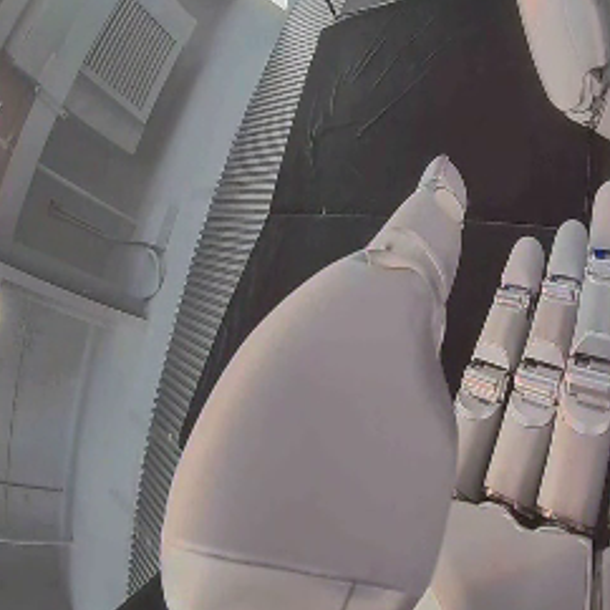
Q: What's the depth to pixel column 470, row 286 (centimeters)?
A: 69 centimeters.
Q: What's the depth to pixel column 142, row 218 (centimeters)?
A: 182 centimeters.
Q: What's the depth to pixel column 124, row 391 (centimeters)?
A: 163 centimeters.
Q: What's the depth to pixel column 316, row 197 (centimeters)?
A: 112 centimeters.
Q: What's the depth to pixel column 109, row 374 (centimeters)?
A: 169 centimeters.
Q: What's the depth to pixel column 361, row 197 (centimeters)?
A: 98 centimeters.
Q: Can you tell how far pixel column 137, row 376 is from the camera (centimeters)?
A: 161 centimeters.
